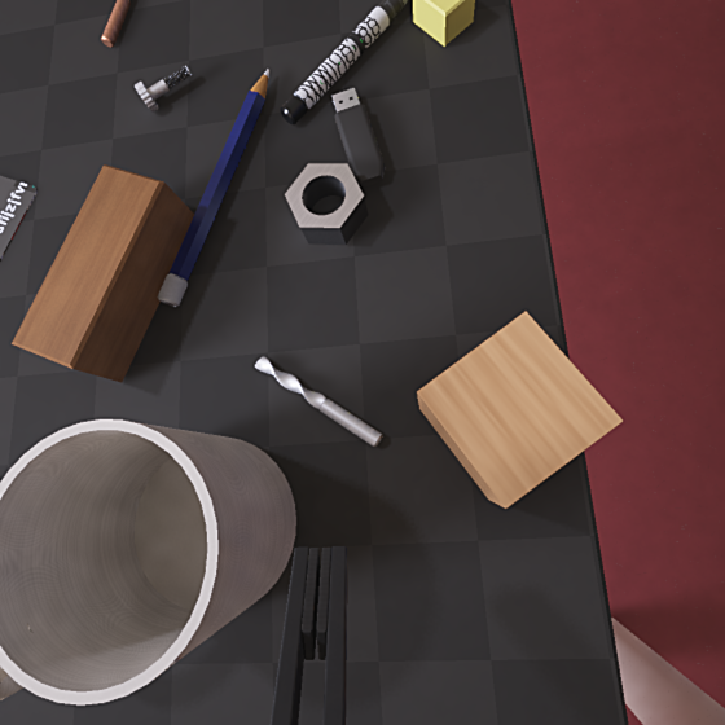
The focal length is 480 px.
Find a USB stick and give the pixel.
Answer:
[359, 139]

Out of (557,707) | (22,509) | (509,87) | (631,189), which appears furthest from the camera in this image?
(631,189)

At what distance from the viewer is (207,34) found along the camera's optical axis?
269mm

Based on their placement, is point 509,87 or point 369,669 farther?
point 509,87

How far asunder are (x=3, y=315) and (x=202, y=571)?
17.0cm

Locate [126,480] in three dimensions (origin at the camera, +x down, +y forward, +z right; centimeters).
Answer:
(4.9, 19.6, -9.7)

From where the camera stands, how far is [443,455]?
0.662 feet

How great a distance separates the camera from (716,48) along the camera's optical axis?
1170 millimetres

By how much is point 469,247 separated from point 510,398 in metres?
0.09

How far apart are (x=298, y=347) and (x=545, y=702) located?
17.1 centimetres

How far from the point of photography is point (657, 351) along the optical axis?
103.6cm

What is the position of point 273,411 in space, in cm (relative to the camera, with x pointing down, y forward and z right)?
(2.2, 21.6, -4.0)

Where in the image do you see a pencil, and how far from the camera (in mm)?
[214, 196], 235 mm

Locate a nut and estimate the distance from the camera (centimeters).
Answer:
[320, 188], 22.8 centimeters

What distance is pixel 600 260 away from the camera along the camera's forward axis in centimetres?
109.6

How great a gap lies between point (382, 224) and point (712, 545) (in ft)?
3.52

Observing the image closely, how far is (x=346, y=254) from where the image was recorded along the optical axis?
228mm

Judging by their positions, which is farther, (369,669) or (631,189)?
(631,189)

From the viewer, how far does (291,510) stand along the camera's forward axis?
200 mm

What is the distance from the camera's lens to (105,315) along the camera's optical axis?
0.20 meters

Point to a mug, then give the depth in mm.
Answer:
(131, 553), 203 mm

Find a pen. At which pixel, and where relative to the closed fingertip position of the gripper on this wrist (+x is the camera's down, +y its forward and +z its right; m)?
(341, 60), offset (-0.206, 0.114, 0.000)

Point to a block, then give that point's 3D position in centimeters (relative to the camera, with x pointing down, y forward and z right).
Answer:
(515, 411), at (1.6, 15.6, 5.0)
